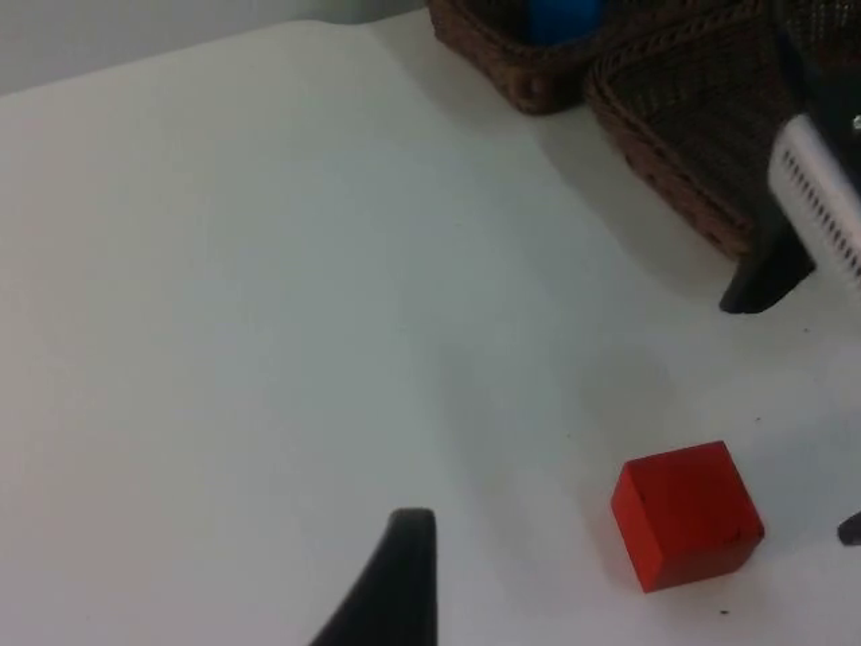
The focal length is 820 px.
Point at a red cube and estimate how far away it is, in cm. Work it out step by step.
Position in the image: (686, 514)
Edges: (671, 451), (703, 579)
Span in pixels = sqrt((703 - 671)^2 + (579 - 451)^2) = 132 px
Actual span ≈ 6.4 cm
Distance from the camera = focal length * actual span / span in pixels = 820 * 6.4 / 132 = 39.8 cm
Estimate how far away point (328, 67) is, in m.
0.649
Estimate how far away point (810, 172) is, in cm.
30.3
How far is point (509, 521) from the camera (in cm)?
42.9
